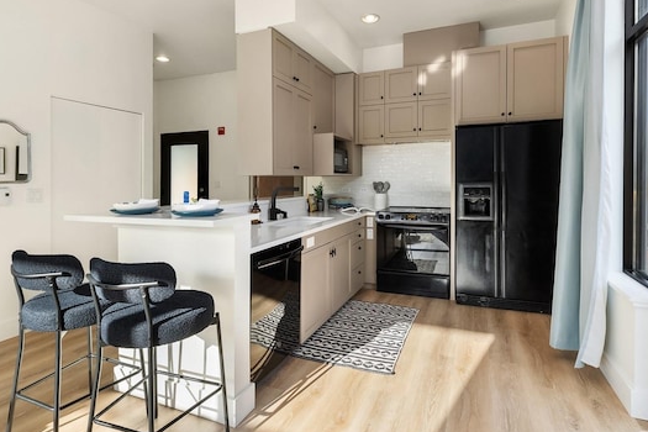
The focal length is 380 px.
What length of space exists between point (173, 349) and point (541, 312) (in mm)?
3102

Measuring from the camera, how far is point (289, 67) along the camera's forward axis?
3.43 m

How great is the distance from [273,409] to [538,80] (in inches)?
136

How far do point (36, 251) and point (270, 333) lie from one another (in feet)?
7.47

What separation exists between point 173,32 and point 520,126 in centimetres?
373

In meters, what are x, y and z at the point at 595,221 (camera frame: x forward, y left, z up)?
(2.16, -1.58, -0.03)

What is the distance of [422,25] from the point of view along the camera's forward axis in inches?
155

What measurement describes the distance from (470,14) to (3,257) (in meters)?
4.64

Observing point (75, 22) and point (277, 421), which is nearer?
point (277, 421)

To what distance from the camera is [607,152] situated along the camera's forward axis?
212cm

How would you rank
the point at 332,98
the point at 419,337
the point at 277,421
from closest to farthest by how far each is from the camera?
the point at 277,421 → the point at 419,337 → the point at 332,98

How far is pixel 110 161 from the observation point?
149 inches

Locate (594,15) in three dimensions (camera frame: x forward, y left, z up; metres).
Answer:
(2.11, -1.57, 1.17)

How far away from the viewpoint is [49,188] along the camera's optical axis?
3.28 meters

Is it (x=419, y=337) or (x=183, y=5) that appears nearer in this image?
(x=419, y=337)

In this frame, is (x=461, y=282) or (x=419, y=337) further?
(x=461, y=282)

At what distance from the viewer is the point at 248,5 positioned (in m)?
3.13

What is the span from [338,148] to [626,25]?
266cm

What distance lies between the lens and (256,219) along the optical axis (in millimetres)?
3253

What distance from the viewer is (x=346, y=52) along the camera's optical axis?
4.08 metres

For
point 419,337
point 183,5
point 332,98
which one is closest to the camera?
point 419,337

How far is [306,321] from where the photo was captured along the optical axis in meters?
2.82

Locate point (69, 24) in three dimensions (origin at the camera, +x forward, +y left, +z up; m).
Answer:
(3.30, 2.24, 1.69)
